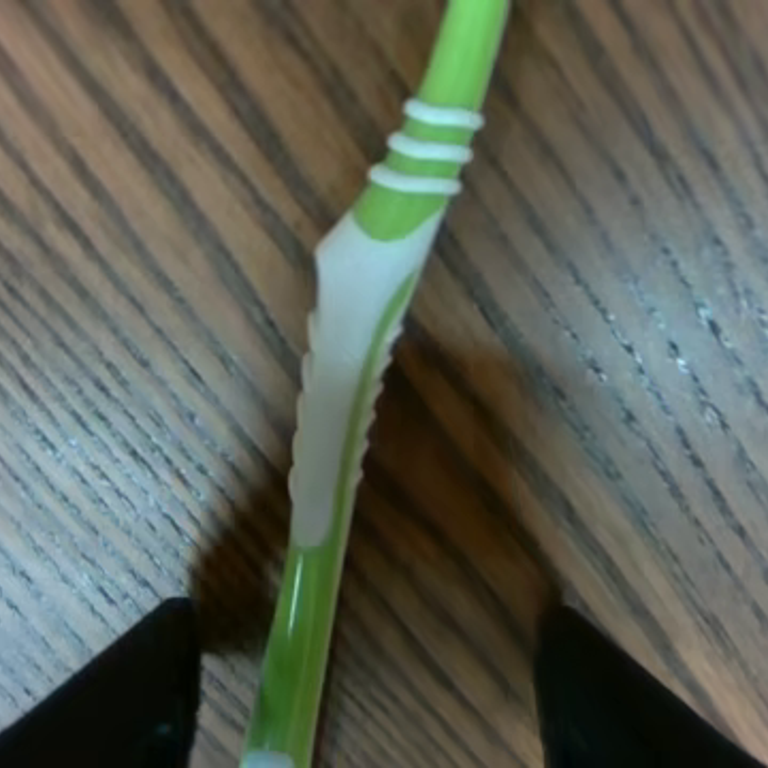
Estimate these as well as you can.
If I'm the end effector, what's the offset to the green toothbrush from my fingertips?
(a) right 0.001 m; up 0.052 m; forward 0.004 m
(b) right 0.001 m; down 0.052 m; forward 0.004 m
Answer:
(a) right 0.001 m; up 0.052 m; forward 0.004 m
